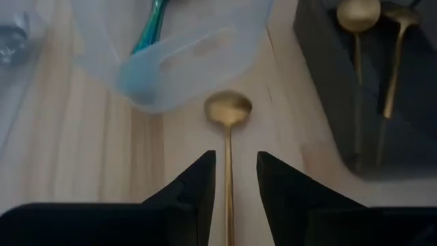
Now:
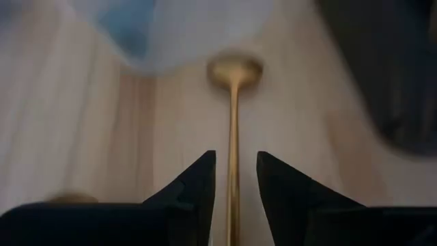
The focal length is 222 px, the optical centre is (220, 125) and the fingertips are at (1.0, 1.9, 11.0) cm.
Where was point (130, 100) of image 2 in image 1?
[142, 139]
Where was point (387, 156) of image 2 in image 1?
[349, 181]
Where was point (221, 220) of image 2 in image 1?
[219, 232]
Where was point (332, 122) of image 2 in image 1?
[307, 152]
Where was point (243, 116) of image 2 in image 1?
[235, 147]
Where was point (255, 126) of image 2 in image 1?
[245, 155]
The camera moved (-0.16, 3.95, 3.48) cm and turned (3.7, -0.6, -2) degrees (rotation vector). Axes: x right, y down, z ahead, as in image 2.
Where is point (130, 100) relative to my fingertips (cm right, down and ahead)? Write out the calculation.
Same point in image 1: (142, 139)
Lens distortion: small
With the camera's turn undone = (142, 139) rotated by (-3.7, 0.6, 2) degrees = (143, 151)
Disparity in y = 151 - 100 = 51 px
Pixels from centre = 151 - 125 = 26 px
Depth = (focal length * move down - pixels from centre * move ahead) / disparity = (222 * 3.95 - 26 * 3.48) / 51 = (876.9 - 90.48) / 51 = 786.42 / 51 = 15.4 cm
Right of the camera = (x - centre x) * depth / focal length = (130 - 220) * 15.4 / 222 = -6.2 cm
Down from the camera = (y - centre y) * depth / focal length = (100 - 125) * 15.4 / 222 = -1.7 cm
From the fingertips = (right, down, depth) - fingertips = (-6.2, -1.7, 15.4) - (1.0, 1.9, 11.0) = (-7.2, -3.6, 4.4) cm
Would the fingertips close on that exact spot? no
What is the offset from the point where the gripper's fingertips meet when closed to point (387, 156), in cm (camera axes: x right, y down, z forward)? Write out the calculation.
Same point in image 1: (349, 181)
Lens distortion: small
With the camera's turn undone = (349, 181) rotated by (-3.7, 0.6, 2) degrees = (352, 202)
Disparity in y = 202 - 156 = 46 px
Pixels from centre = 202 - 125 = 77 px
Depth = (focal length * move down - pixels from centre * move ahead) / disparity = (222 * 3.95 - 77 * 3.48) / 46 = (876.9 - 267.96) / 46 = 608.94 / 46 = 13.2 cm
Right of the camera ~ 10.1 cm
Down from the camera ~ 1.8 cm
From the fingertips = (right, down, depth) - fingertips = (10.1, 1.8, 13.2) - (1.0, 1.9, 11.0) = (9.1, -0.1, 2.2) cm
Would the fingertips close on that exact spot? no
